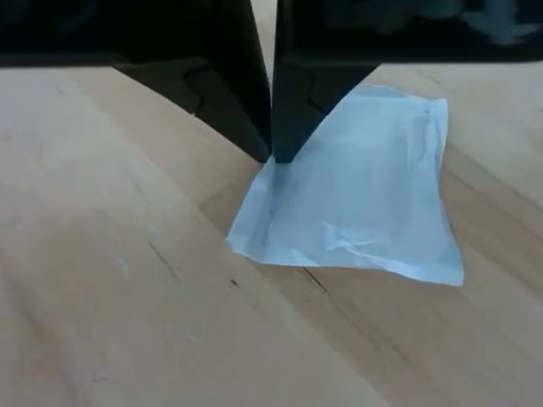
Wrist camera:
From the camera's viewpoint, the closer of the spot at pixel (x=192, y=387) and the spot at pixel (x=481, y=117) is the spot at pixel (x=192, y=387).
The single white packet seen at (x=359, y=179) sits 95 mm from the camera.
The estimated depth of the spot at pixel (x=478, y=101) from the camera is 107 mm.
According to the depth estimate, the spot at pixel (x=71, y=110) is 103 mm from the camera.
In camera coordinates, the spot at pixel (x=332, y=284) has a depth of 77 mm.
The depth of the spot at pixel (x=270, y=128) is 90 mm.
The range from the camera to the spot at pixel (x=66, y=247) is 83 mm.
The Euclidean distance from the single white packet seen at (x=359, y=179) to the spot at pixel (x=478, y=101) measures 47 mm.
